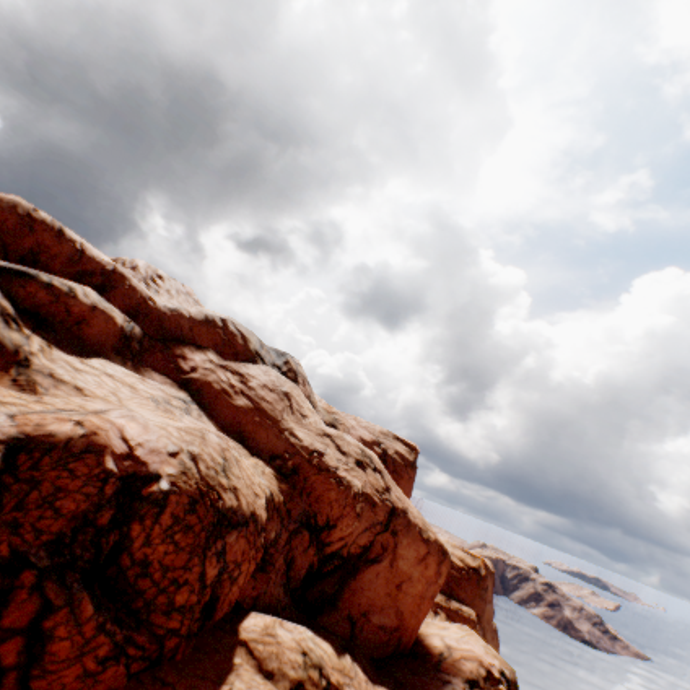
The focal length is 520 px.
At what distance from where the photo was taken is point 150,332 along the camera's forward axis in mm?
30921

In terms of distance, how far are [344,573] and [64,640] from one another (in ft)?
65.6

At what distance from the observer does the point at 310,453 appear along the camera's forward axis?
102 ft

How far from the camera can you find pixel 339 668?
22.3 m

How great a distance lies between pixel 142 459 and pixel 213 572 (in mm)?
4985

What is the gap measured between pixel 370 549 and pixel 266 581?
991 centimetres

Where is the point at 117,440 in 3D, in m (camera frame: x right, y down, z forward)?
(-7.97, 3.39, 17.72)

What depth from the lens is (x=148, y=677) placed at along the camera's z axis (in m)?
16.6

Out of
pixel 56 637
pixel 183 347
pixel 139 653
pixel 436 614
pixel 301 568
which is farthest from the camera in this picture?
pixel 436 614

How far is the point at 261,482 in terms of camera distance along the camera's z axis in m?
25.4

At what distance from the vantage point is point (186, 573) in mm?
17654

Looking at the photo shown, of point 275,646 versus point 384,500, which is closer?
point 275,646

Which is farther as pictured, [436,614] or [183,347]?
[436,614]

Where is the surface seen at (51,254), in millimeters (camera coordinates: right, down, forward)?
(-16002, -4799, 27838)

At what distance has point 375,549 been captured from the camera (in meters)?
32.9

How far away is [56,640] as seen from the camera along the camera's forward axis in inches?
562

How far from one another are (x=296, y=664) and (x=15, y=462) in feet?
44.0

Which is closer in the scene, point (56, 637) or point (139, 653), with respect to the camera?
point (56, 637)

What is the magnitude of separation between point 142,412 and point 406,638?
24.4 m

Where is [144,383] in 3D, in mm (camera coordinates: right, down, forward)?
(-10558, 2095, 26688)

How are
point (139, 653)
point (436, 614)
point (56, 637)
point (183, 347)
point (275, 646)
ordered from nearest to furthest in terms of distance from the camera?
point (56, 637), point (139, 653), point (275, 646), point (183, 347), point (436, 614)

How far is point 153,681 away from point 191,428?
9.15m

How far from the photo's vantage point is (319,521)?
29247 mm
